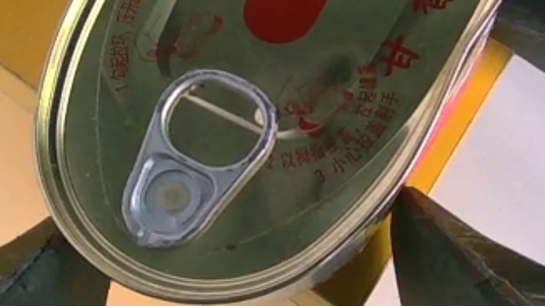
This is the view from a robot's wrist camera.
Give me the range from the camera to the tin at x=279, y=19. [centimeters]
11.8

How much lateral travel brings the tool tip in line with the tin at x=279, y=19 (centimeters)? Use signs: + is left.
-0.6

